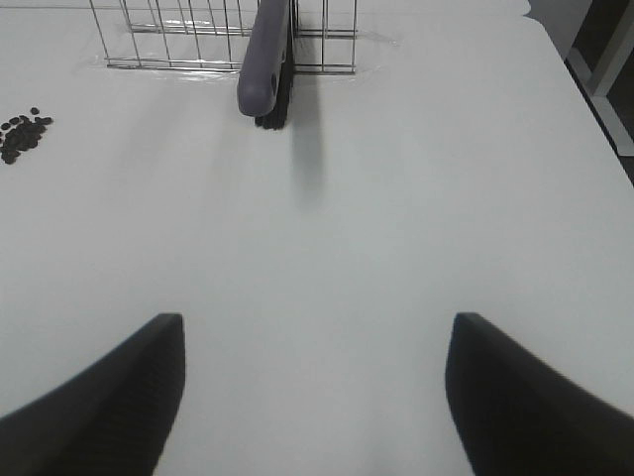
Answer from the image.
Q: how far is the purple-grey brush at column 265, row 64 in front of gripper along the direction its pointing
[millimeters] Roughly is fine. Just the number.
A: 292
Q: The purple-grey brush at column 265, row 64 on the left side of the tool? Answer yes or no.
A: Yes.
